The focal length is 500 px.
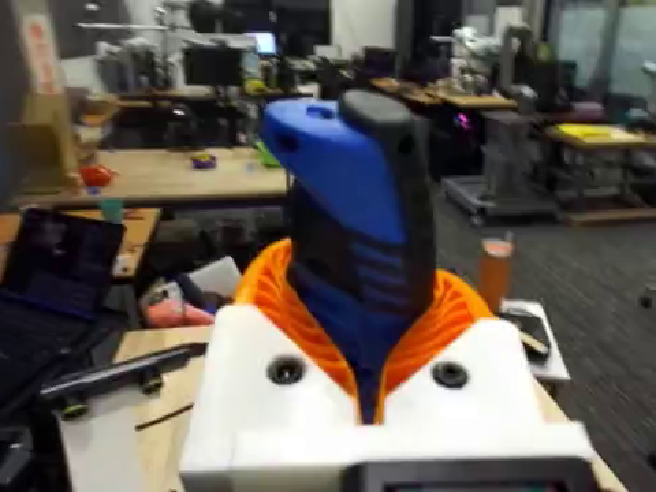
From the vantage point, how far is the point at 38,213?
1.216 meters

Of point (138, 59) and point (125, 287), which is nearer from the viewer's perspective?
point (125, 287)

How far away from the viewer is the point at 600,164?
4429 mm

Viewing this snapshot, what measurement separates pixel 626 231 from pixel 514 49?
2064 millimetres

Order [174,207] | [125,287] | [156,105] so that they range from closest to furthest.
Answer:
[125,287]
[174,207]
[156,105]

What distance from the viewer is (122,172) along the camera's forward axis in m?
2.619

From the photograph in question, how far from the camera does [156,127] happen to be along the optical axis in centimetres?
499.3

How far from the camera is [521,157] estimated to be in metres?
4.200

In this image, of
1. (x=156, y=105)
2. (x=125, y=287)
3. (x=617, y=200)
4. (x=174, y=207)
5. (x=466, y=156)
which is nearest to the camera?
(x=125, y=287)

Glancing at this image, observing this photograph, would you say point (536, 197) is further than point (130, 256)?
Yes

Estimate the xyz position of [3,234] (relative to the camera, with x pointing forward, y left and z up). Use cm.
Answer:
(184.3, 115.9, 4.2)

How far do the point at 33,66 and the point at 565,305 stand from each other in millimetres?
3168

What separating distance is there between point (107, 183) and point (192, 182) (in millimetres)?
388

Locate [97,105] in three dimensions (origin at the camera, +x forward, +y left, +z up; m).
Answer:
(4.709, 2.125, 1.299)

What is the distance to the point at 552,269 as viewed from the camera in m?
3.169

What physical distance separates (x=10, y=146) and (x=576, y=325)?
2.828 m

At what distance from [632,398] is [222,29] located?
5.418 m

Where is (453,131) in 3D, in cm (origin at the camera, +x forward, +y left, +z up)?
(539.1, -136.8, 124.9)

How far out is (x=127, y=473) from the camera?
1.449 feet

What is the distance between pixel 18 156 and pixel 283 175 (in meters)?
1.193

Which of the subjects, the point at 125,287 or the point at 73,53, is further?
the point at 73,53

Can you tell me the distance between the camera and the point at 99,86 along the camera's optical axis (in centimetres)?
524.0

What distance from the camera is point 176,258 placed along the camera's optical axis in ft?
9.594
